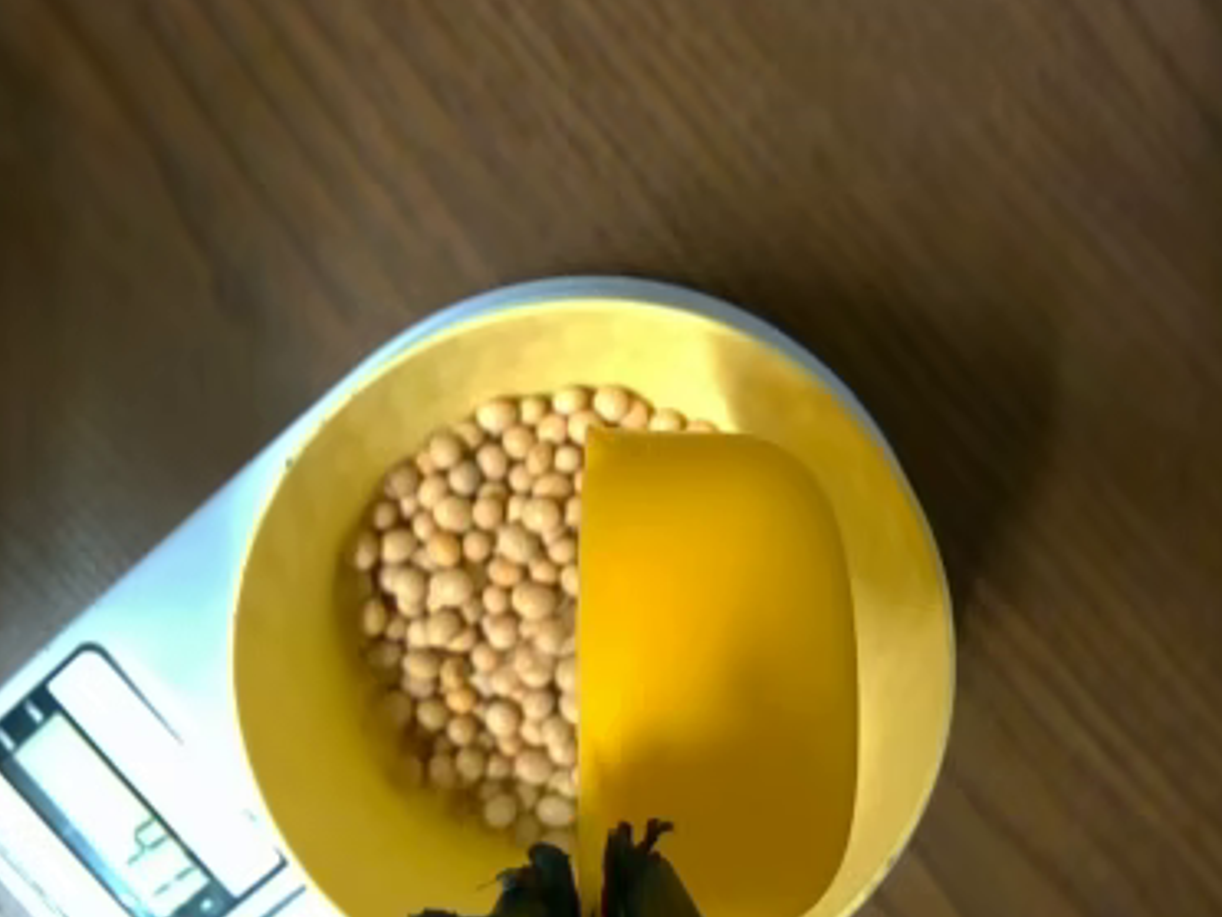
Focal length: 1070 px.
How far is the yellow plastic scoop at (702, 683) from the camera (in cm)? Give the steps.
Actual span ≈ 3.2 cm
Endpoints: (579, 683), (855, 683)
Span in pixels = 855 − 579 = 276 px
Depth = focal length × actual span / span in pixels = 1070 × 3.2 / 276 = 12.4 cm
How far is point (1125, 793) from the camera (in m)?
0.259
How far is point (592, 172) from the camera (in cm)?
24.7
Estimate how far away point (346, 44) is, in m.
0.244
